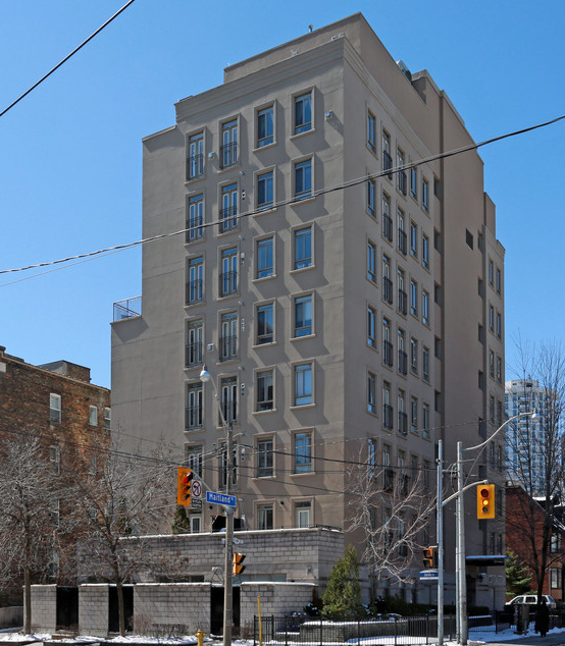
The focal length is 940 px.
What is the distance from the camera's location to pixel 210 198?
5262 centimetres

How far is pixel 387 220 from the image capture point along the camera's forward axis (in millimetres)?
52886

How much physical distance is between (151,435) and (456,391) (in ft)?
69.5

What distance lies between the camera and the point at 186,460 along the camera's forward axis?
50443 mm

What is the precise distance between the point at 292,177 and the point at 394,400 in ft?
44.1

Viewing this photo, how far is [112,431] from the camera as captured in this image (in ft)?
171

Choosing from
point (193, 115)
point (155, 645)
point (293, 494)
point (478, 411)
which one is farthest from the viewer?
point (478, 411)

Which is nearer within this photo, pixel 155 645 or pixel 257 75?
pixel 155 645

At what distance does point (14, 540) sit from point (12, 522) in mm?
1123

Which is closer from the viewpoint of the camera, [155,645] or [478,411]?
[155,645]

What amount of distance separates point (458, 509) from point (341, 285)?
13385 mm

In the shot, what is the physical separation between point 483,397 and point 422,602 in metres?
20.8

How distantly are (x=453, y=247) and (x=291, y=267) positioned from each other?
18417 mm

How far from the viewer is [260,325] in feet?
163

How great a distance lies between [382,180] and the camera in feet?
172

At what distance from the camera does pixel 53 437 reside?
191 feet

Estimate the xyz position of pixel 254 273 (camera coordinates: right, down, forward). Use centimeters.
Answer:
(-150, -265, 5008)

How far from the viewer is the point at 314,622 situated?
37021 mm

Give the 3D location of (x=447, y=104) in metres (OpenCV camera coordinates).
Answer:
(11.49, -15.27, 65.59)

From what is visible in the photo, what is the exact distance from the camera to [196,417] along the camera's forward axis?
2020 inches

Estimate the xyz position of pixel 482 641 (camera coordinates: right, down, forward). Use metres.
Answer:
(8.52, 13.56, 39.93)

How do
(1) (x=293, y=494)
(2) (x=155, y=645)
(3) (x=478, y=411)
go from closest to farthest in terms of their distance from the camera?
(2) (x=155, y=645) → (1) (x=293, y=494) → (3) (x=478, y=411)

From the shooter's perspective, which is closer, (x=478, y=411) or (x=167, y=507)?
(x=167, y=507)
